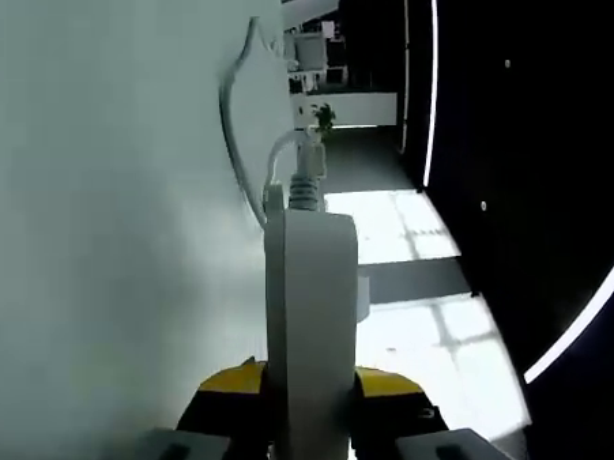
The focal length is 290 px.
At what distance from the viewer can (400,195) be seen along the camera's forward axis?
15.124 ft

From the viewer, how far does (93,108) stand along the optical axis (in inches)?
2.58

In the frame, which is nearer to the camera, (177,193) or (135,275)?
(135,275)

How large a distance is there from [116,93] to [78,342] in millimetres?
82

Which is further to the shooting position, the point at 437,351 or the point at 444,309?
the point at 444,309

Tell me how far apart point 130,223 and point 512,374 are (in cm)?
333.7

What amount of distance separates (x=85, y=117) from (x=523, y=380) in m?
3.342

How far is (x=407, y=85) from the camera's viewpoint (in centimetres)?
452.0

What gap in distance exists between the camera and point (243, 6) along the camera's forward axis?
246 mm

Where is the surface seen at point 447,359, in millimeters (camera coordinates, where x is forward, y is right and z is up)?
(2430, 1417, -1303)

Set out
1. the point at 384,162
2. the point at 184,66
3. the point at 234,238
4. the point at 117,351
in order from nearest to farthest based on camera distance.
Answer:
the point at 117,351, the point at 184,66, the point at 234,238, the point at 384,162

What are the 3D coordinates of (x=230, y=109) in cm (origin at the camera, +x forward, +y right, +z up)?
(22.0, -6.4, 10.1)

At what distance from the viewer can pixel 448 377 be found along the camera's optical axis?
2.283m

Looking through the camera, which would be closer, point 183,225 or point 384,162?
point 183,225

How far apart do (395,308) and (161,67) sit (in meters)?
3.211

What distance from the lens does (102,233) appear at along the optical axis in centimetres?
7.4

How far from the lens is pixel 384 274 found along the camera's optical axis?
3322 mm

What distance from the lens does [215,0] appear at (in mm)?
165

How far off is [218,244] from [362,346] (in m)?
2.841

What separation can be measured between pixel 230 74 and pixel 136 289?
0.198 meters

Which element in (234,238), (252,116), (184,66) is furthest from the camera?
(252,116)

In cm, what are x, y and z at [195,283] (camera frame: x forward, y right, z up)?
(14.2, -5.9, -2.8)

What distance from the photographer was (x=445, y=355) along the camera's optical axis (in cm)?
246.8
